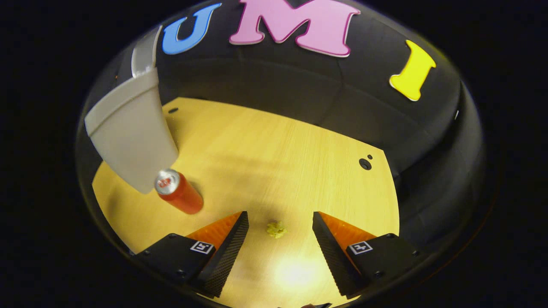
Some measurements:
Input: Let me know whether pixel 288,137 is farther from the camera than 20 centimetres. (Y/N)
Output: Y
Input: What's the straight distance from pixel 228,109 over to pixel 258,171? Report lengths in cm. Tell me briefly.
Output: That's roughly 35.3 centimetres.
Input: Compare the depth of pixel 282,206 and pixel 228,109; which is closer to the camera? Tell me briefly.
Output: Pixel 282,206 is in front.
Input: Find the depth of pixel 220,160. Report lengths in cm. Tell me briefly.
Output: That's 32.2 centimetres.
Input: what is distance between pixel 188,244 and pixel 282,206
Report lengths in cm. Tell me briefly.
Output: That's roughly 22.0 centimetres.
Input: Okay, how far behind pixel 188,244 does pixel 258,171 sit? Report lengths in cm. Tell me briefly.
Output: Pixel 258,171 is farther by 25.6 centimetres.
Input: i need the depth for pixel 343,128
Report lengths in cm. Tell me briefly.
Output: Pixel 343,128 sits about 48.1 centimetres away.
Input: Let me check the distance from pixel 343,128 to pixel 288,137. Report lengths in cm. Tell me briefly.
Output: Roughly 23.9 centimetres.
